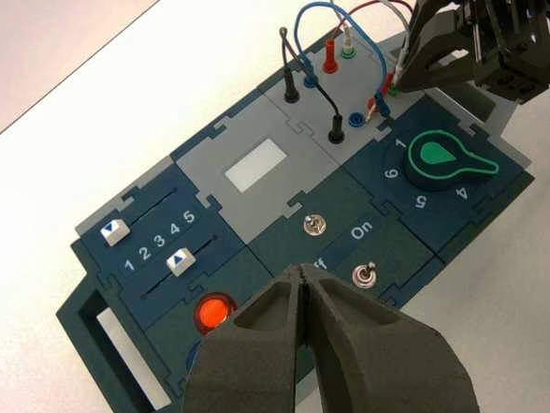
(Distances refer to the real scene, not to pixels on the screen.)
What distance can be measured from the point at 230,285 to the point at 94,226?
12.6cm

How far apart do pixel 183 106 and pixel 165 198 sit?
6.90 inches

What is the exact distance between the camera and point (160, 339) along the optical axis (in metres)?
0.293

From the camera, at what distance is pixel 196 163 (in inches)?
13.55

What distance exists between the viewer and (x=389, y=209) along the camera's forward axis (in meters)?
0.312

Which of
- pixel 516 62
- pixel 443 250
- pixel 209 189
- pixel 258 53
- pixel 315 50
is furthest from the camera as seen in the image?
pixel 258 53

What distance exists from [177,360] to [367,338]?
24.0 centimetres

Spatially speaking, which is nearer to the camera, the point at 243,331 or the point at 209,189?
the point at 243,331

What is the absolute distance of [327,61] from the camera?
360 millimetres

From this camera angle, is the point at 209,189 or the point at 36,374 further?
the point at 36,374

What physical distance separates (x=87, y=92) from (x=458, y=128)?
42.0 cm

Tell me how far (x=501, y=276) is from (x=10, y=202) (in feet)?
1.685

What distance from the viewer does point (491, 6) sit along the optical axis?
0.703 ft

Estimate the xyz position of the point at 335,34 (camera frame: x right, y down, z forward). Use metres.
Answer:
(0.056, -0.160, 0.377)

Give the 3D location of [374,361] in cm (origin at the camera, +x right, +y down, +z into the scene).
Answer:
(1.8, 2.8, 7.4)

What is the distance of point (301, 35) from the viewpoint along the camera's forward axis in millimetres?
492

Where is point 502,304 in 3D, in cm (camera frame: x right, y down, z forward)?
(20.3, 8.8, 35.9)

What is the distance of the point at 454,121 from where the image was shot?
0.333 metres

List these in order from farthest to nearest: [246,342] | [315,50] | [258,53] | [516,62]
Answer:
[258,53] → [315,50] → [516,62] → [246,342]

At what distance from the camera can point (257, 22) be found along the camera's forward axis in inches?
19.91

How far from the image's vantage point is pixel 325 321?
3.98 inches

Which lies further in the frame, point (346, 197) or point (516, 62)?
point (346, 197)
